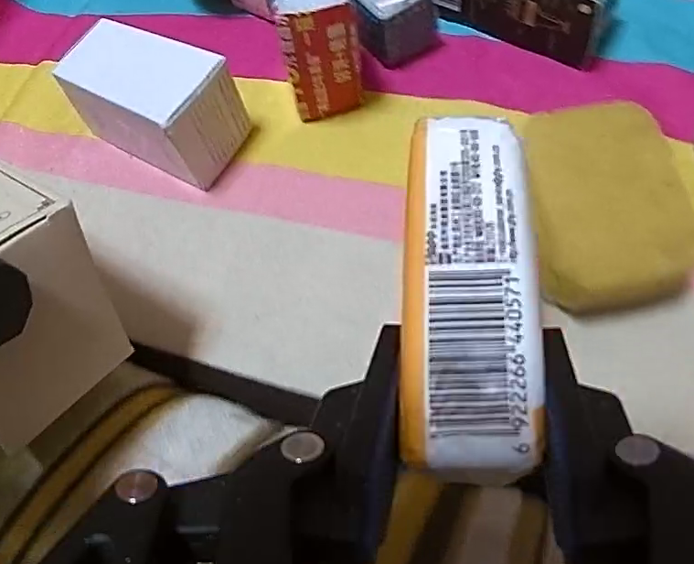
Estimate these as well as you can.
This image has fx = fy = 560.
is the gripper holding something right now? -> yes, it has something pinched between its jaws.
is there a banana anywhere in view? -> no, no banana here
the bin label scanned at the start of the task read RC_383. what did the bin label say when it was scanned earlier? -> it said RC_383
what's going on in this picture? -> a black gripper is holding a small white and orange packet upright over a striped cloth with several small boxes and a flat yellow pad on it.
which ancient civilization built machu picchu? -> the inca built machu picchu in the 15th century.
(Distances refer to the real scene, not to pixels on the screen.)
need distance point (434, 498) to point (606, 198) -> 10.2 centimetres
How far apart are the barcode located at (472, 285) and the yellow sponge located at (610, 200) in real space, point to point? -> 8.2 centimetres
